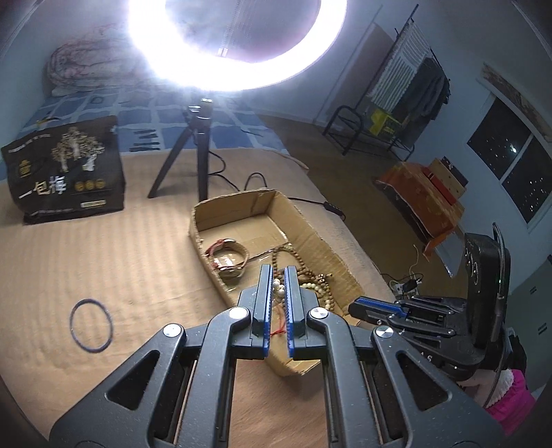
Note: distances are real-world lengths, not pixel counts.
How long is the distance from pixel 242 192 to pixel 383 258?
970mm

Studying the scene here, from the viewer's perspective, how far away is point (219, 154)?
49.6 centimetres

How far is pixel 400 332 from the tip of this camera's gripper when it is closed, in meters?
0.118

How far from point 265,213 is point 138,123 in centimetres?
47.7

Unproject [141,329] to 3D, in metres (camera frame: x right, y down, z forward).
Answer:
(-0.169, 0.140, 0.199)

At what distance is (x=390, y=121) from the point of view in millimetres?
1790

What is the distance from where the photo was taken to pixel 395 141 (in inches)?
94.66

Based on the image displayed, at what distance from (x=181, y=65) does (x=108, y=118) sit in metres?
0.125

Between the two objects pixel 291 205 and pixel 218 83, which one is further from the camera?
pixel 291 205

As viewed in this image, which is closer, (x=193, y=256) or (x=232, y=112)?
(x=193, y=256)

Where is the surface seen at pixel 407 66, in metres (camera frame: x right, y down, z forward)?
(1.215, -1.397, 1.311)

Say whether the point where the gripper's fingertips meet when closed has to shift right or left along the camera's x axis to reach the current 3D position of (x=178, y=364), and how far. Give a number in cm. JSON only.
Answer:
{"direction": "left", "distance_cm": 3.3}

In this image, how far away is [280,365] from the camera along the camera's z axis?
0.193m

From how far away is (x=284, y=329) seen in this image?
0.266 metres

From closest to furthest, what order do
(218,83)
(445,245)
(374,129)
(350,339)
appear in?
(350,339), (218,83), (445,245), (374,129)

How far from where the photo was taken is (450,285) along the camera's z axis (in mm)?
1143

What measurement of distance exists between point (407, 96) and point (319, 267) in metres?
2.231

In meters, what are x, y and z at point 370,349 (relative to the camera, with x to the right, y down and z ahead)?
(0.035, 0.049, 0.062)

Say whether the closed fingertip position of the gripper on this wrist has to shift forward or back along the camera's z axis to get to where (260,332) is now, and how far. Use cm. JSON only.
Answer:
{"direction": "back", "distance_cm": 5.8}

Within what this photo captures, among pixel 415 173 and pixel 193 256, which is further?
pixel 415 173

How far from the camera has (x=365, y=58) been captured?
1.565 m

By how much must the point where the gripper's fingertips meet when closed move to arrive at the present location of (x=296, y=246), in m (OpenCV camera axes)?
(0.036, 0.018, 0.244)

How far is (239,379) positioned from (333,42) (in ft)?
1.493

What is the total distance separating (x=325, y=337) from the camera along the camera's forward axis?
6.9 cm

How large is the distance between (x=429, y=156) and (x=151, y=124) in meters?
2.947

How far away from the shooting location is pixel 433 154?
6.927ft

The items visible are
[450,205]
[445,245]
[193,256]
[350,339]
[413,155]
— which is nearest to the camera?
[350,339]
